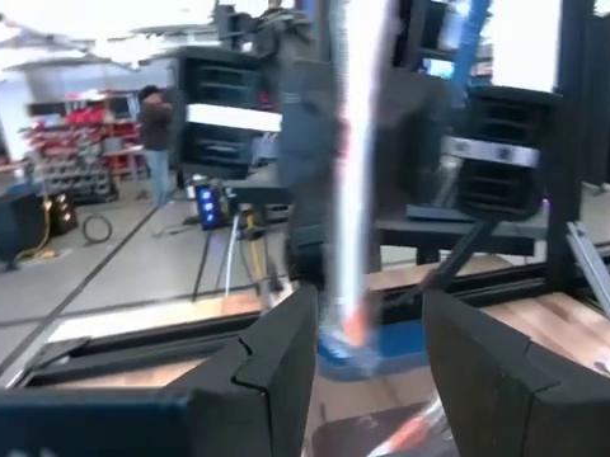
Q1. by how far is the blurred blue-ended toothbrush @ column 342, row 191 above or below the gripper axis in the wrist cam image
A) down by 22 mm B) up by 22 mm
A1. B) up by 22 mm

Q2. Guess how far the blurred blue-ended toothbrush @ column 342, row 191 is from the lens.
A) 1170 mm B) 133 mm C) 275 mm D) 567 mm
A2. B) 133 mm

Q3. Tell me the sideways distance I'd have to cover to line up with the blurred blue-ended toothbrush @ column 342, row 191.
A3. Left by 7 mm

